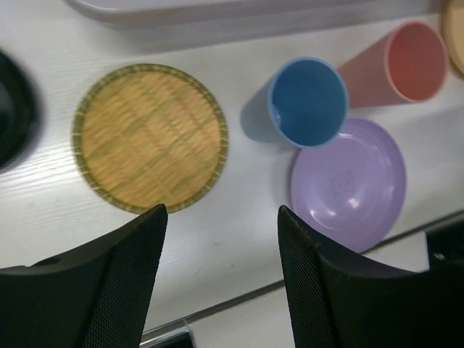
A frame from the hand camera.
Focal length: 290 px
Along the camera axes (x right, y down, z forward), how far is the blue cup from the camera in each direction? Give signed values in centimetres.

(8.8, -8.7, 32.8)

